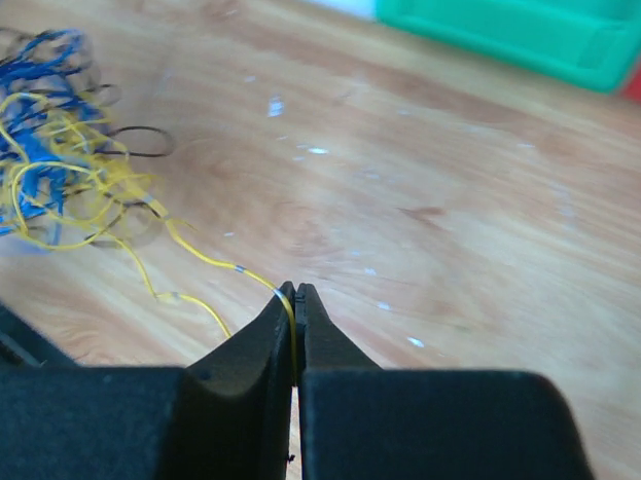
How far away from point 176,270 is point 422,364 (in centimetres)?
16.9

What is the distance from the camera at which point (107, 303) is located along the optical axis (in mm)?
316

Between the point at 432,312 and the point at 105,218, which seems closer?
the point at 432,312

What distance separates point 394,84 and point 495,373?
9.65 inches

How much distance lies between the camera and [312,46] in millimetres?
275

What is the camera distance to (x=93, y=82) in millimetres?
334

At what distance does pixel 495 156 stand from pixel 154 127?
0.743 ft

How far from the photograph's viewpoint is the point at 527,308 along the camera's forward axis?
227 mm

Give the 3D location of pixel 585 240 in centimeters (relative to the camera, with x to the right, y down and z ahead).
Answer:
(13.2, 0.0, 22.0)

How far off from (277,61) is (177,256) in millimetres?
145

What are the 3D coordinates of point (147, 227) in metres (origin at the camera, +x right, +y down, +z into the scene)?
(-0.121, -0.009, 0.308)

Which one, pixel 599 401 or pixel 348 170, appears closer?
pixel 599 401

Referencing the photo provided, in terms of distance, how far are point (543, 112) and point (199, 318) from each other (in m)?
0.236

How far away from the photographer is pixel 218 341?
284 millimetres

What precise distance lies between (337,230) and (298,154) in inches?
2.13

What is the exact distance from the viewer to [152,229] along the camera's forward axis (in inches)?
12.07

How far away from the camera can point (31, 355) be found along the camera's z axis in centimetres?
36.7

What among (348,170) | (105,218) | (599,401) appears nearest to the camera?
(599,401)

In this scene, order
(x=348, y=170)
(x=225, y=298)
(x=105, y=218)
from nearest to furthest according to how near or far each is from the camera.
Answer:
(x=348, y=170) → (x=225, y=298) → (x=105, y=218)

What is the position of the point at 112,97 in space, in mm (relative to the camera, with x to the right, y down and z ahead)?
(-155, -107, 326)

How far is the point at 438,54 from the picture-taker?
0.816ft

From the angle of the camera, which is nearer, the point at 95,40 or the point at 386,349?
the point at 386,349

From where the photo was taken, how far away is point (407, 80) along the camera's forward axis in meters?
0.254
